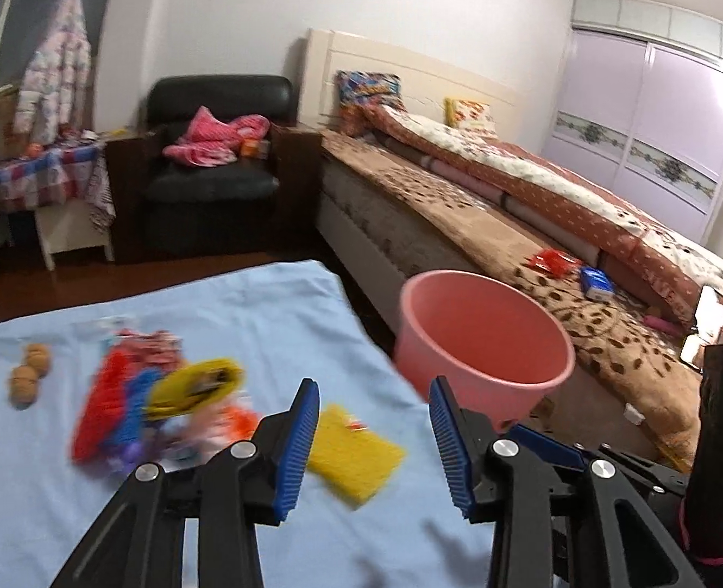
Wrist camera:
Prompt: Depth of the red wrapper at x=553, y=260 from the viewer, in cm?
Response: 56.5

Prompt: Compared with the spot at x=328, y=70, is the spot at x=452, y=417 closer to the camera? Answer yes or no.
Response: yes

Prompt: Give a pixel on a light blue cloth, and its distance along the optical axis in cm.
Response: x=248, y=325, 35.0cm

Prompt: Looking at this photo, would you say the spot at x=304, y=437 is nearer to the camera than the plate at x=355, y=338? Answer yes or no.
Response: no plate in view

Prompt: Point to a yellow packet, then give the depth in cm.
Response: x=351, y=450, 23.5cm

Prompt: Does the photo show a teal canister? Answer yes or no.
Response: no

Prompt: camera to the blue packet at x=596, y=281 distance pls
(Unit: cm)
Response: 50.8

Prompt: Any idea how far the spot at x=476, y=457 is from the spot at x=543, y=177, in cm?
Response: 87.1

